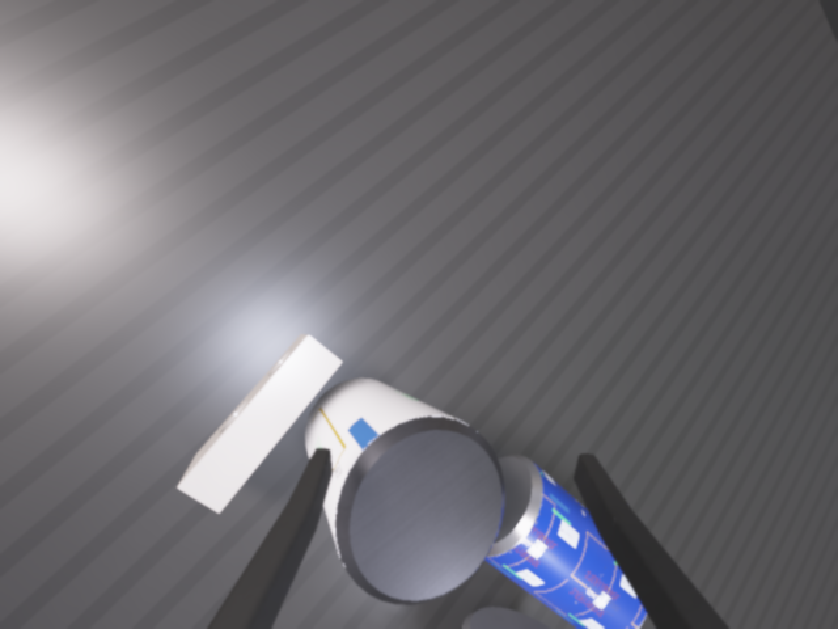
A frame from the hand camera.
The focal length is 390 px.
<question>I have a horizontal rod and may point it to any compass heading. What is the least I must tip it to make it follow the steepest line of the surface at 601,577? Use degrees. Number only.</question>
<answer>4</answer>
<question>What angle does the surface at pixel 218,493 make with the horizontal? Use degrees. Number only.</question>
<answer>0</answer>
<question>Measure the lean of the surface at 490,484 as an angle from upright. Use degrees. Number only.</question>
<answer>90</answer>
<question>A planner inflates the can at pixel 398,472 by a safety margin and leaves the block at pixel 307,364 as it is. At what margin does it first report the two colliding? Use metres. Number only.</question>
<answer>0.011</answer>
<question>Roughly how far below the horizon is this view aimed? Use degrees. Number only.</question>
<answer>69</answer>
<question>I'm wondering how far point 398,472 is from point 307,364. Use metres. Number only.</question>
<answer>0.084</answer>
